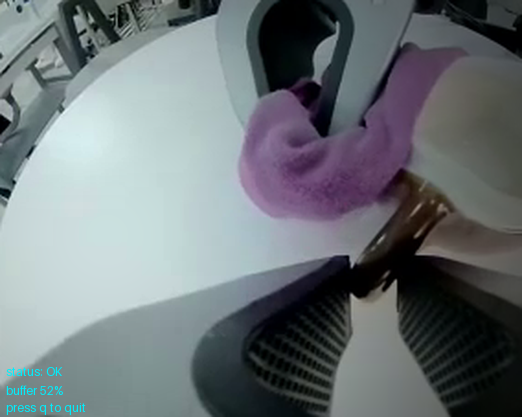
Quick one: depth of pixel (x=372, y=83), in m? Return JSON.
{"estimate_m": 0.110}

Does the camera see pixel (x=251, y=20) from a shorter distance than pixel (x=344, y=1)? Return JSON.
{"estimate": false}

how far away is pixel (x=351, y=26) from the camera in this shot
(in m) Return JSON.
{"estimate_m": 0.100}

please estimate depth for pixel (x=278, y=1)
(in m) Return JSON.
{"estimate_m": 0.112}

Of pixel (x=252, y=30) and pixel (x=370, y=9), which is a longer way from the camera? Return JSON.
{"estimate": "pixel (x=252, y=30)"}

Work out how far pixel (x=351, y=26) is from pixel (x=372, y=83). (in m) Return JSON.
{"estimate_m": 0.028}

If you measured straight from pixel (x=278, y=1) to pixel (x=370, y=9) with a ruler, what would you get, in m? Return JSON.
{"estimate_m": 0.047}

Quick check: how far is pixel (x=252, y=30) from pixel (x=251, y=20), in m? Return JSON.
{"estimate_m": 0.005}

